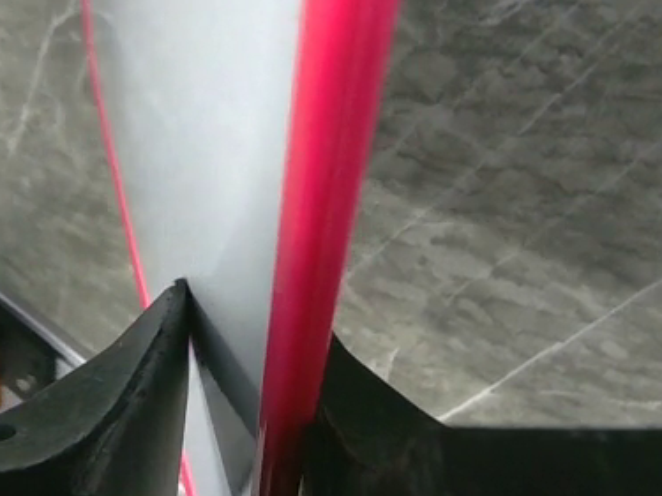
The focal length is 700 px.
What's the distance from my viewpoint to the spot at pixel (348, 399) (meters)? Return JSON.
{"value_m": 0.089}

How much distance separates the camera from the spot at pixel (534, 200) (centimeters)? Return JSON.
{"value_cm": 27.1}

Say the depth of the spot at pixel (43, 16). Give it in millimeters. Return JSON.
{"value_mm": 360}

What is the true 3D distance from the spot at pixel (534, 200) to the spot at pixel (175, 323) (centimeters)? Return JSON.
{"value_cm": 18.3}

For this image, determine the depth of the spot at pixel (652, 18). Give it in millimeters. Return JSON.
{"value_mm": 226}

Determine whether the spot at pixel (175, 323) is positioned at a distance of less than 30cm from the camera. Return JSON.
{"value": true}

